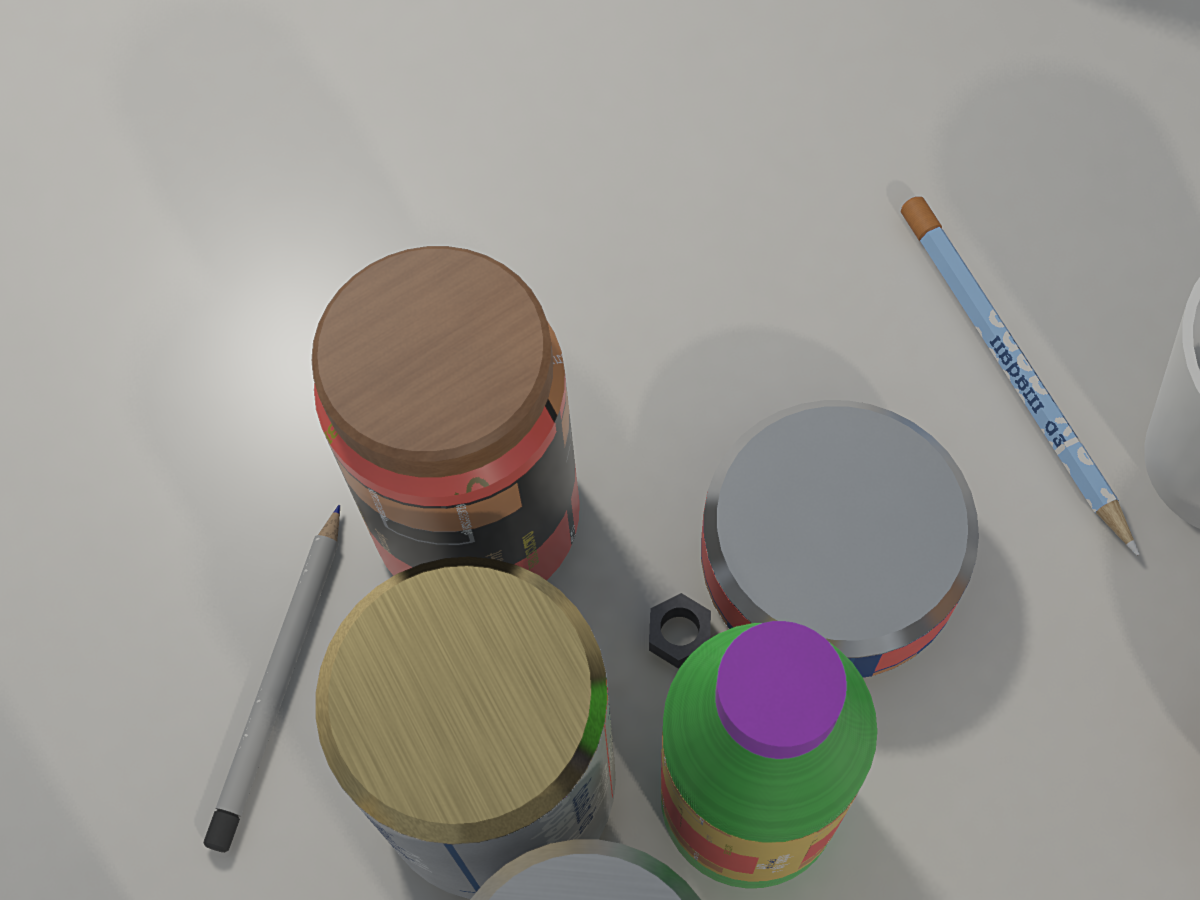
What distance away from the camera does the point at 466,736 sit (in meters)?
0.408

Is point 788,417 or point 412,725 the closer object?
point 412,725

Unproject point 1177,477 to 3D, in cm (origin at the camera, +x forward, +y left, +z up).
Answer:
(51.9, -18.2, -0.9)

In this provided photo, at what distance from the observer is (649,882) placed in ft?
1.249

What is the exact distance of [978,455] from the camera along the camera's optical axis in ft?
1.809

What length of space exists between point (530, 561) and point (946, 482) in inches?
5.16

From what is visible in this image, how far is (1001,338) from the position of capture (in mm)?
558

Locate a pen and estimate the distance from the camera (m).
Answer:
(273,688), 0.519 m

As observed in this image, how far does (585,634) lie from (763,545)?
10.2 centimetres

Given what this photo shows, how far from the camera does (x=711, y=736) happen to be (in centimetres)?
40.1

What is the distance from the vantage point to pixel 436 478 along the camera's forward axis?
17.14 inches

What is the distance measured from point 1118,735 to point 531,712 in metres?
0.208

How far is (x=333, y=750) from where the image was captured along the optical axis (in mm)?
408

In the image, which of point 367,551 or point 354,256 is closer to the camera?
point 367,551

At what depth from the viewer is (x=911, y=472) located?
51.2 cm

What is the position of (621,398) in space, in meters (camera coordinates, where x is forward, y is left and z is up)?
(0.563, -0.007, 0.018)

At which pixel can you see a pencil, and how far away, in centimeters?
[1017, 368], 55.4 centimeters

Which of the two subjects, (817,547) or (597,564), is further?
(597,564)

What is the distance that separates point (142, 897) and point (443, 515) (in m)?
0.162
